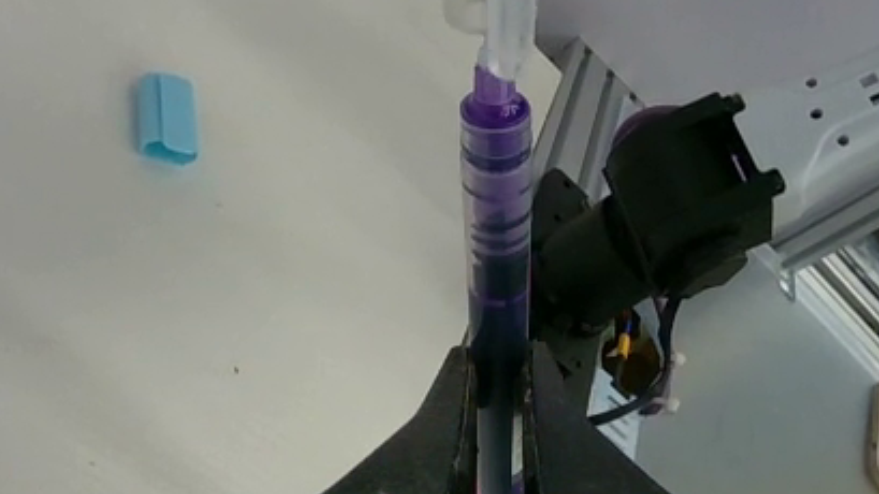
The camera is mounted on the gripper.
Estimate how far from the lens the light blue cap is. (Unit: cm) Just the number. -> 35.6
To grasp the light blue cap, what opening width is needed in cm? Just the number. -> 2.3
